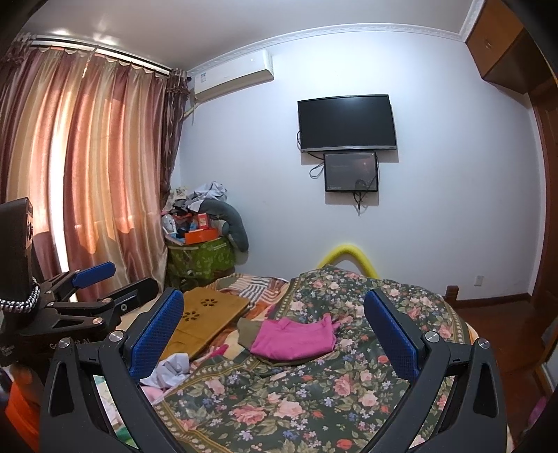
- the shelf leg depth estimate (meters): not visible
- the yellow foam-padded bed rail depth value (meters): 1.57
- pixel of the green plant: no green plant in this image
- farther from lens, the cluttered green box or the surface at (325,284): cluttered green box
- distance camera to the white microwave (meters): no white microwave in this image
